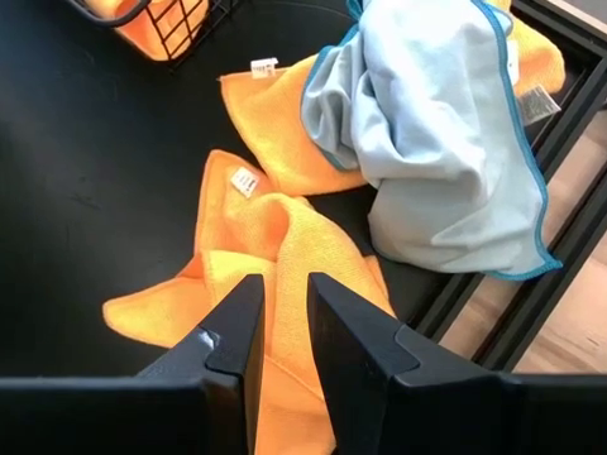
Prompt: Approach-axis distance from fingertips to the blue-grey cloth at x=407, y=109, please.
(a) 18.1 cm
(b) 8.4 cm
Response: (a) 18.1 cm

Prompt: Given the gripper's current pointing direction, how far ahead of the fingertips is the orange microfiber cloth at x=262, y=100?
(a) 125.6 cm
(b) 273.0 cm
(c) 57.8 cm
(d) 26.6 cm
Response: (d) 26.6 cm

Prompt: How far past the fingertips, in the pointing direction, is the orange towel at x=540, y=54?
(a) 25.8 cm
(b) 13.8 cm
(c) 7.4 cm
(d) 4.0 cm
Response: (a) 25.8 cm

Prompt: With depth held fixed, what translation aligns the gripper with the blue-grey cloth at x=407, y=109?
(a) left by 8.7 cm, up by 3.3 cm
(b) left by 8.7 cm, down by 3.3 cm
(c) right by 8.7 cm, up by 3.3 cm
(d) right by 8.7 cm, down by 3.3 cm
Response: (c) right by 8.7 cm, up by 3.3 cm

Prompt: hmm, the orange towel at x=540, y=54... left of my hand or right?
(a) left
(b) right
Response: (b) right

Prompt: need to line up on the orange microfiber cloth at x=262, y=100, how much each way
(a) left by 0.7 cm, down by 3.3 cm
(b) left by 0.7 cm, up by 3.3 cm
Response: (b) left by 0.7 cm, up by 3.3 cm

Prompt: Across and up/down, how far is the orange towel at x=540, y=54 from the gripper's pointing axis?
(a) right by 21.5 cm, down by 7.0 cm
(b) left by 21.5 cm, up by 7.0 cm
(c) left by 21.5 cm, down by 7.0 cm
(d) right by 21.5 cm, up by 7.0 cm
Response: (d) right by 21.5 cm, up by 7.0 cm

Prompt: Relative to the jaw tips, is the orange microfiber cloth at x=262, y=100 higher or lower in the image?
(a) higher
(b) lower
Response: (a) higher

